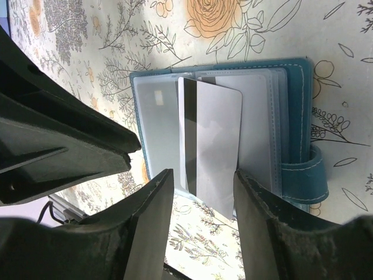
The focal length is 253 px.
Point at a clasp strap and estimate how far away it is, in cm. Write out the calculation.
Location: (305, 175)
Endpoints: (281, 179), (325, 172)
Span in the image = √((325 - 281)² + (179 - 172)²) = 45 px
Physical span ≈ 2.0 cm
Depth = focal length × physical span / span in the image = 253 × 2.0 / 45 = 11.2 cm
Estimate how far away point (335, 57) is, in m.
0.108
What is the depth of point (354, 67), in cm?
10.4
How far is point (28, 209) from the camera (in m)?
0.718
